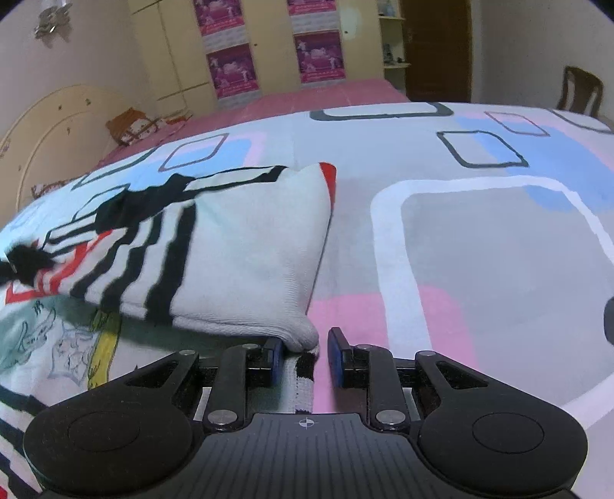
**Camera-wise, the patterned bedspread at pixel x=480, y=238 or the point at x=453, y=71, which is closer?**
The patterned bedspread at pixel x=480, y=238, by the look of it.

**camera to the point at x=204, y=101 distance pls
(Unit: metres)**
It's about 2.148 m away.

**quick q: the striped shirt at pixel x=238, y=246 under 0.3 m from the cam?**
Yes

